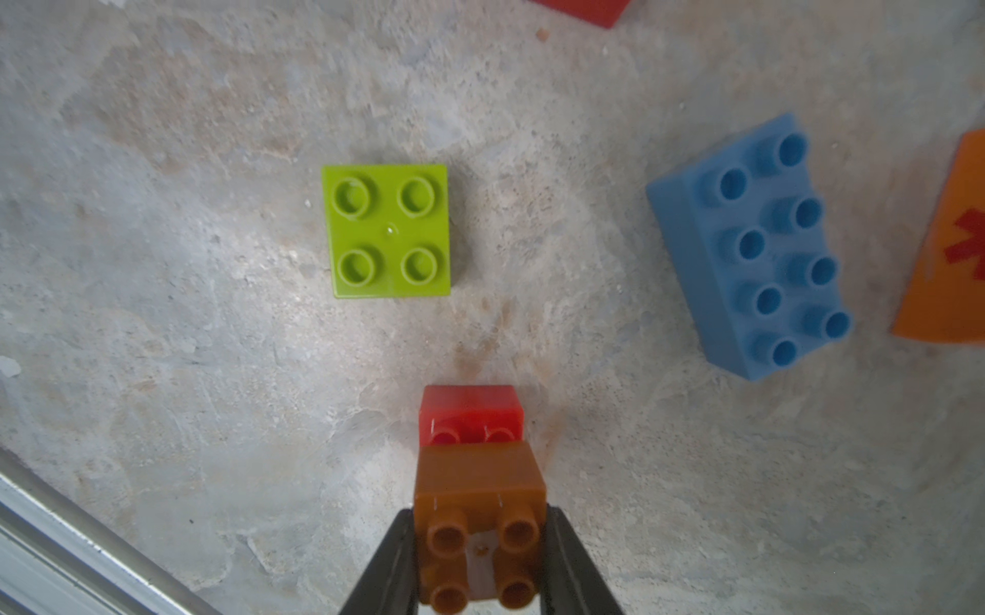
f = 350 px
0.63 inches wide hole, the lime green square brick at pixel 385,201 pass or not No
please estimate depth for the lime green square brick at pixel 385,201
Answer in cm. 9.1
